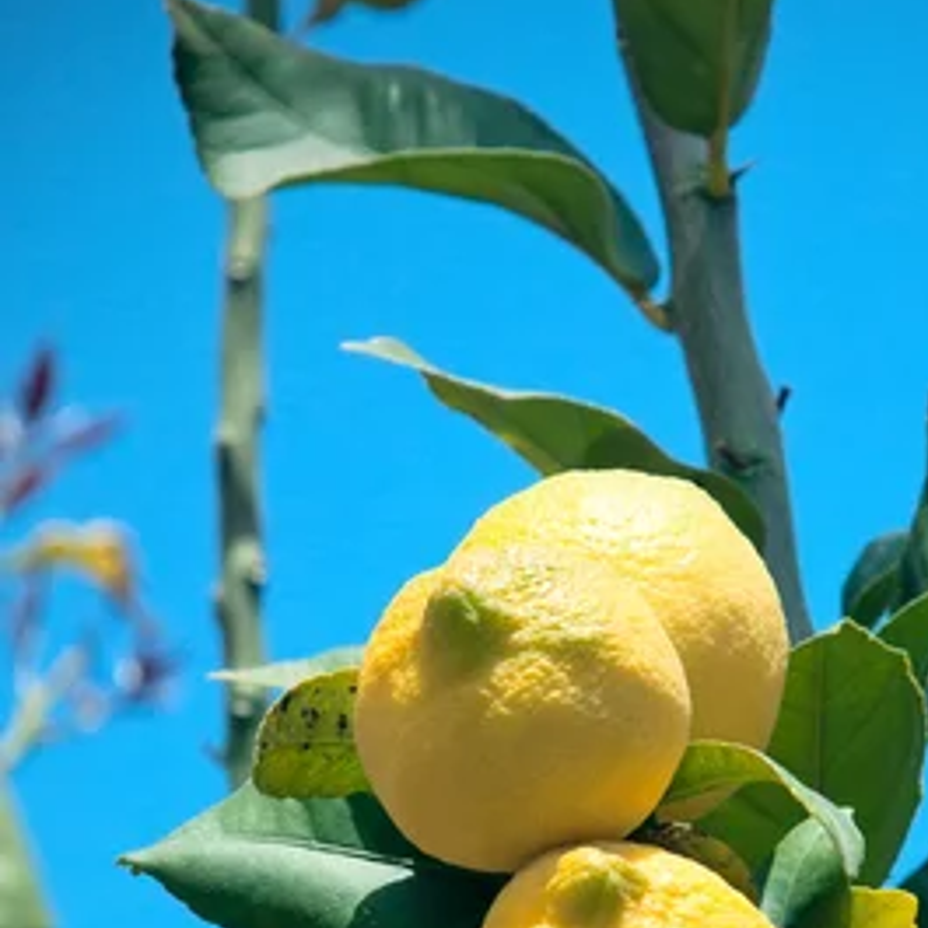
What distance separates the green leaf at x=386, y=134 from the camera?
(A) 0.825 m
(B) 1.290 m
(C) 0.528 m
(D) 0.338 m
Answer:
(A) 0.825 m
